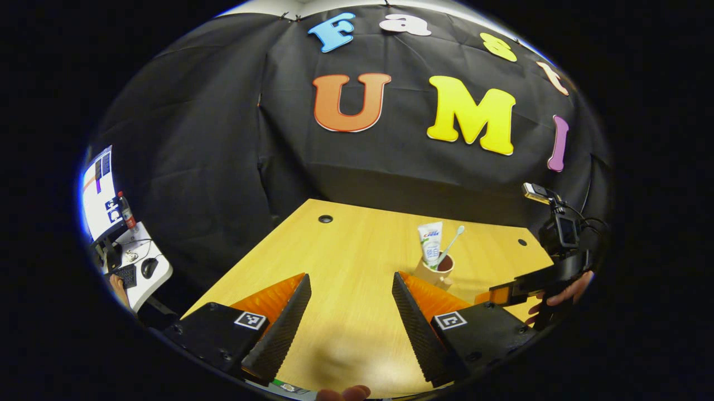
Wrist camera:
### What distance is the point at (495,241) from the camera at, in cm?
The point at (495,241) sits about 46.9 centimetres away.

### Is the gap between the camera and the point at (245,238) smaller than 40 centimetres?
no

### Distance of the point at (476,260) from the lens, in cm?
I'd say 39.5 centimetres.

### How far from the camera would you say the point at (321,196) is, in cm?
Roughly 70.6 centimetres.

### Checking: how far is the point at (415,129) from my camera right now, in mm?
Approximately 546 millimetres.

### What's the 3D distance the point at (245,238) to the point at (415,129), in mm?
It's about 879 millimetres.

